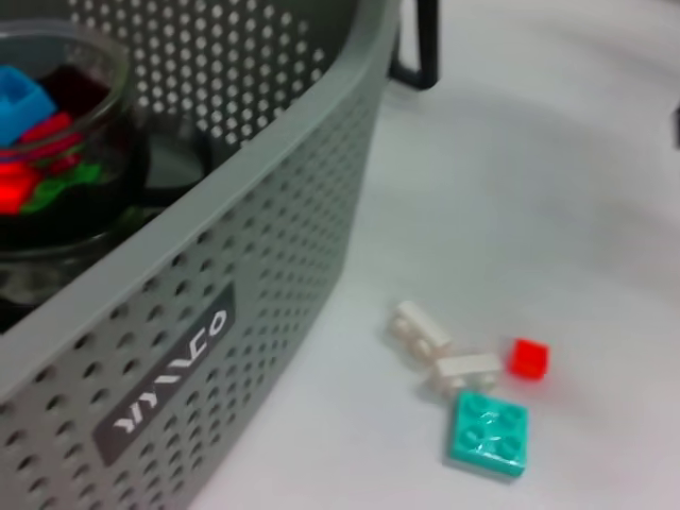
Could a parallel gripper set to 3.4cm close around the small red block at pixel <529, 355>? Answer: yes
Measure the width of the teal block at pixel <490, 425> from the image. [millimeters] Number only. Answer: 32
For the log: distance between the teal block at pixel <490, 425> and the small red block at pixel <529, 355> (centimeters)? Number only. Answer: 4.7
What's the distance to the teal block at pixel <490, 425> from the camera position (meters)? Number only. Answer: 0.289
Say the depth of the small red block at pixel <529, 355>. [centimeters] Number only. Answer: 31.8
